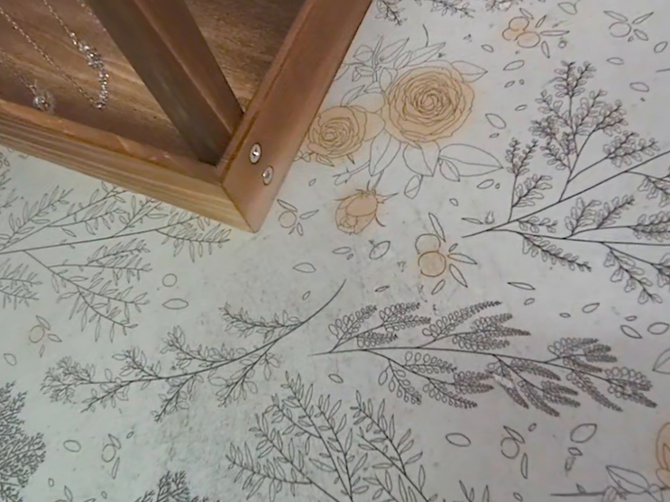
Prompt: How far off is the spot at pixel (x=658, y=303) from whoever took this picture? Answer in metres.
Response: Around 0.210 m

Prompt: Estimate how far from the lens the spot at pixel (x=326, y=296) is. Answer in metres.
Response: Around 0.239 m

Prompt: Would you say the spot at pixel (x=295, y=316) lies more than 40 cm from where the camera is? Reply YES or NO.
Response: NO

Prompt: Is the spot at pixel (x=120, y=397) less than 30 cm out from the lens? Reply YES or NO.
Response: YES

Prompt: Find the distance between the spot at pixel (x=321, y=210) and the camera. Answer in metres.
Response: Around 0.256 m

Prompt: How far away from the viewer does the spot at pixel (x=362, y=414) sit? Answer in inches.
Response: Around 8.5 in

